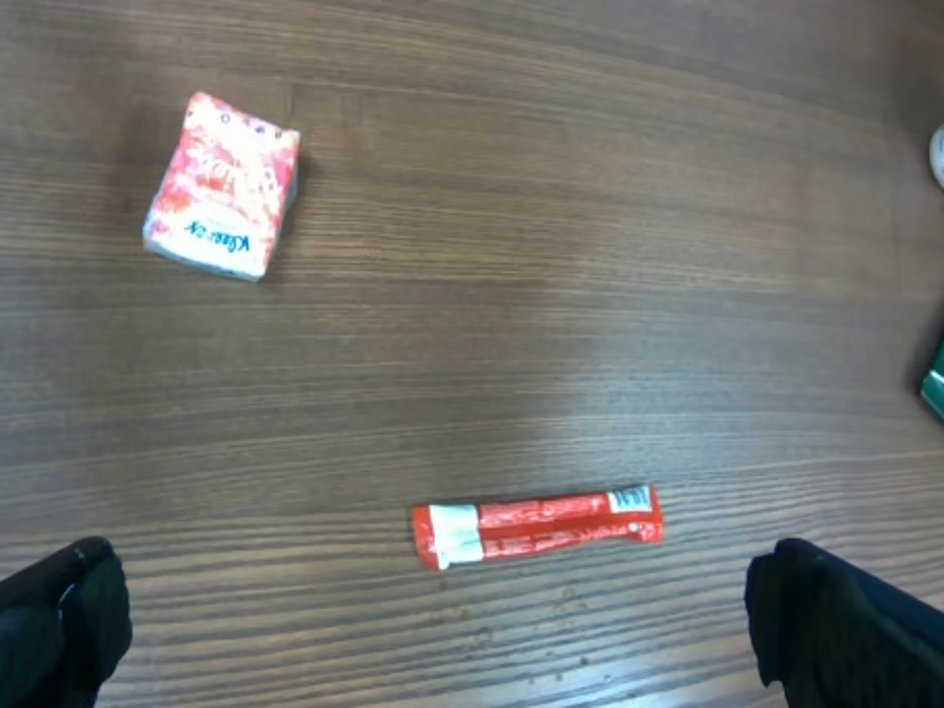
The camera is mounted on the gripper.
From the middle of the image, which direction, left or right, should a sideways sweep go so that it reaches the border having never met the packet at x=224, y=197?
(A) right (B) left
A
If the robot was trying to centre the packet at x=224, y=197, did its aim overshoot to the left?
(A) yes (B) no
B
